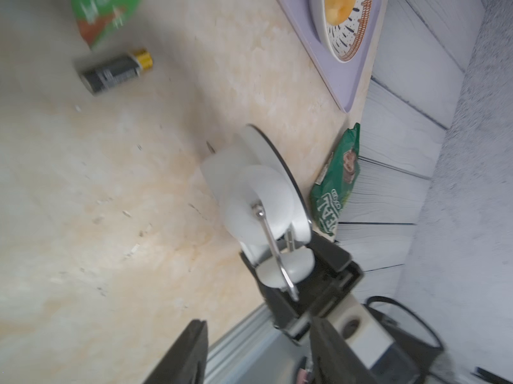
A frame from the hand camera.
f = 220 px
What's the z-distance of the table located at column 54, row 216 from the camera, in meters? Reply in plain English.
The camera is separated from the table located at column 54, row 216 by 0.151 meters.
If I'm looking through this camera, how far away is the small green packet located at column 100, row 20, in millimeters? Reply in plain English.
The camera is separated from the small green packet located at column 100, row 20 by 115 millimeters.
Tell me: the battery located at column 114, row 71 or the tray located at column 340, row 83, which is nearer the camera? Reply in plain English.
In the comparison between the battery located at column 114, row 71 and the tray located at column 340, row 83, the closer to the camera is the battery.
